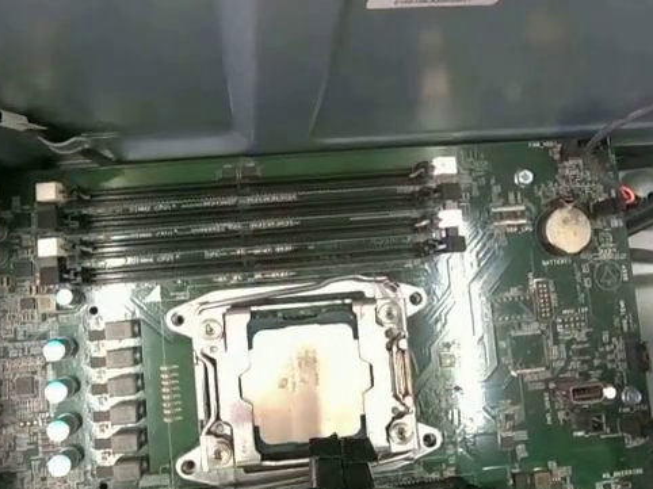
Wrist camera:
The camera sees the coin battery seen at (565, 224) at a depth of 0.23 m.
The depth of the surface at (289, 178) is 0.22 m.
The distance from the camera to the green motherboard seen at (514, 331) is 0.22 m.
Measured from the camera, the metal-framed socket seen at (209, 378) is 0.20 m away.
The distance separating the cpu seen at (306, 386) and the green motherboard seen at (514, 331) is roughly 0.09 m.
Out of the cpu seen at (306, 386) and the surface at (342, 52), the one further from the camera is the cpu seen at (306, 386).
The camera sees the surface at (339, 186) at a depth of 0.22 m.
